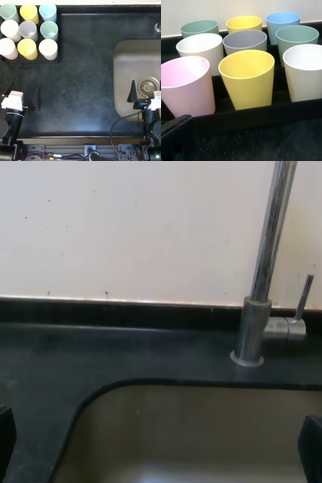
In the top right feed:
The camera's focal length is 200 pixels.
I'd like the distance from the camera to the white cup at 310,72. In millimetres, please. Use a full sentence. From the viewpoint of this photo, the white cup at 310,72 is 235 mm away.
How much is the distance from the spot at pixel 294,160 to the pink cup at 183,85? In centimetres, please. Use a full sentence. Between the spot at pixel 294,160 and the pink cup at 183,85, the distance is 15.9 cm.
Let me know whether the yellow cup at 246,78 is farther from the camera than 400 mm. nope
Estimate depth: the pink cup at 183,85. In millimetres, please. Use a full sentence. The z-distance from the camera to the pink cup at 183,85 is 247 mm.
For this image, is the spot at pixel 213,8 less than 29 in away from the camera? yep
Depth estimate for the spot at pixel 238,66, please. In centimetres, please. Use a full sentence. The camera sees the spot at pixel 238,66 at a depth of 29.1 cm.
